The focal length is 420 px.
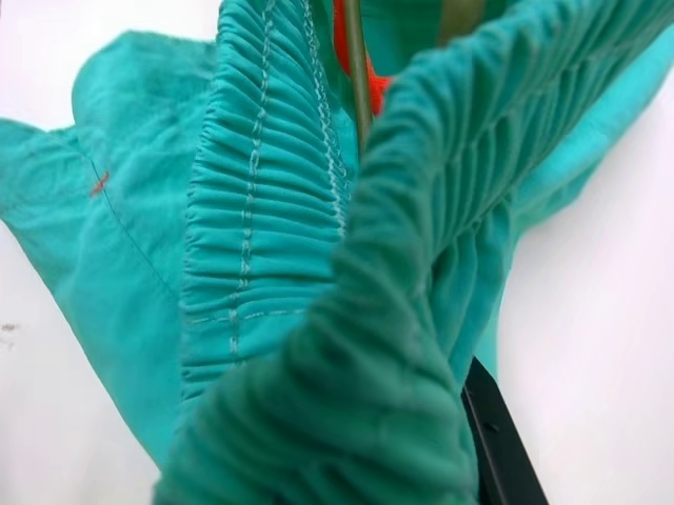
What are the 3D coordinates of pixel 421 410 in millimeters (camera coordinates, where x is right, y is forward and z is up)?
(13, 62, -23)

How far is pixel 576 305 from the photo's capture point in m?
0.18

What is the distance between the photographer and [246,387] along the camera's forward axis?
0.07m

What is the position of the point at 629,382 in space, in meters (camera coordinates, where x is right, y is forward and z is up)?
(0.127, 0.177, -0.055)

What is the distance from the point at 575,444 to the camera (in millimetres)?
168

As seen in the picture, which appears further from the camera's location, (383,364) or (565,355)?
(565,355)

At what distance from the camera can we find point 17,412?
0.14 m

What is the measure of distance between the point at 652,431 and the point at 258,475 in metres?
0.18

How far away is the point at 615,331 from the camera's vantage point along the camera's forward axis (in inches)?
7.05

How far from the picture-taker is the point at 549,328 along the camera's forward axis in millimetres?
176

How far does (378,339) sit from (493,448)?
2.9 centimetres

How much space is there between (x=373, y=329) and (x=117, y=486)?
128mm

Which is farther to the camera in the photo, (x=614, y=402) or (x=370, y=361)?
(x=614, y=402)

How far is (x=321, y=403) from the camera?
6.2 cm

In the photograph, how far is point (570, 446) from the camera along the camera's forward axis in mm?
168

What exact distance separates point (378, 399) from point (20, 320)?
146 mm

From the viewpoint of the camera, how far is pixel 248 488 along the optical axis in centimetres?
6.8

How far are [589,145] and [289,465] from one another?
12.4cm

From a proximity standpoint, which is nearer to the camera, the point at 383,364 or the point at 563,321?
the point at 383,364

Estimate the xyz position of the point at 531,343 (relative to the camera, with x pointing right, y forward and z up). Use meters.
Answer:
(0.083, 0.173, -0.037)
